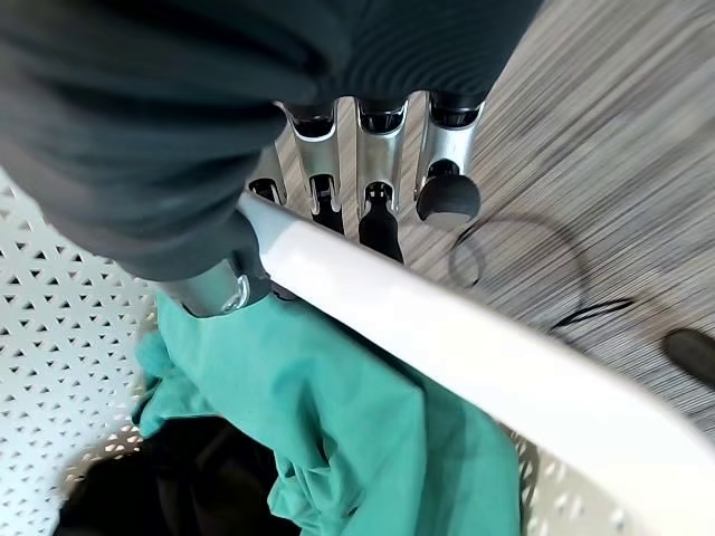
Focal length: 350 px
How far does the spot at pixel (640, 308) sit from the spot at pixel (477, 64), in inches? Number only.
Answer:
27.2
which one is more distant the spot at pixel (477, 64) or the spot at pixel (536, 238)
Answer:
spot at pixel (536, 238)
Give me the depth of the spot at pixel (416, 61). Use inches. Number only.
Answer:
2.7
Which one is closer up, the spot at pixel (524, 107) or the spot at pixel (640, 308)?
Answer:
spot at pixel (640, 308)
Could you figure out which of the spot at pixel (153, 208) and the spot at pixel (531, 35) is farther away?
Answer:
spot at pixel (531, 35)
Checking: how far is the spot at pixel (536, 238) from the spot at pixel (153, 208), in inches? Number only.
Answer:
28.9
